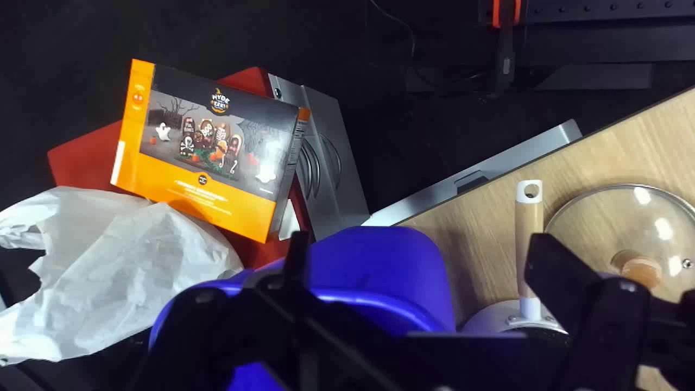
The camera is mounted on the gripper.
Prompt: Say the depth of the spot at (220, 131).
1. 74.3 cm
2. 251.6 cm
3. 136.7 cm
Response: 1

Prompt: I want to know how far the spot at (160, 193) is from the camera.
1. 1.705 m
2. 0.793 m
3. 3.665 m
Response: 2

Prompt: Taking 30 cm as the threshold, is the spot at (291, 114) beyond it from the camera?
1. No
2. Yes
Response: 2

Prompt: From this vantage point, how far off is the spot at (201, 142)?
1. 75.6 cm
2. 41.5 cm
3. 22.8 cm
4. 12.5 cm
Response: 1

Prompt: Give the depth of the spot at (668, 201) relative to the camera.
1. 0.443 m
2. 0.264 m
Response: 1

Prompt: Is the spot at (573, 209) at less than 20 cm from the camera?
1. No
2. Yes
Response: 1

